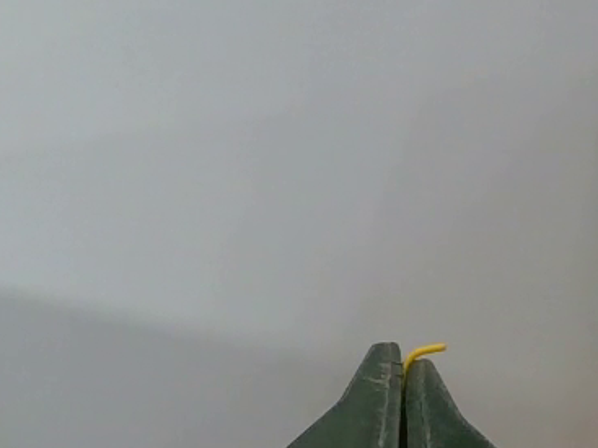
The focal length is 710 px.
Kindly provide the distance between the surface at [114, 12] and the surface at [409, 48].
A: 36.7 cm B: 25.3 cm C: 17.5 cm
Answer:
B
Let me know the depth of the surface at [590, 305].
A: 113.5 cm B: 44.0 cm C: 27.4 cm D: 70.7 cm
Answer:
D
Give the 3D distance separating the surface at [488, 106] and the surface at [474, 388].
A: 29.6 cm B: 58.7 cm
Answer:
A
